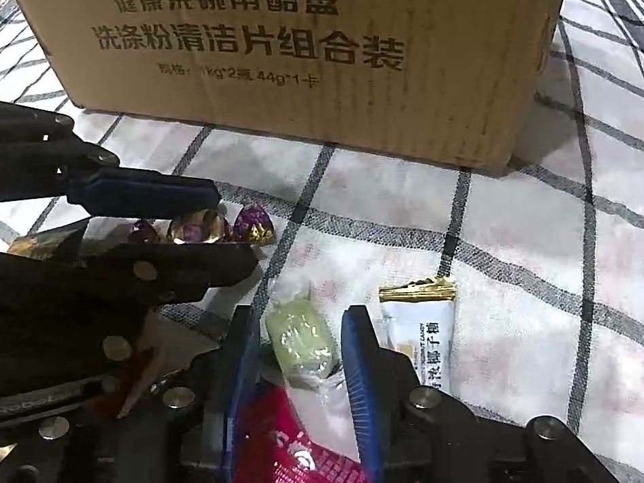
Would turning the camera left swing it toward or away from the checked black-and-white cloth seen at <594, 263>? away from
Would nudging the camera leftward bring the checked black-and-white cloth seen at <594, 263> closer to the middle of the view? no
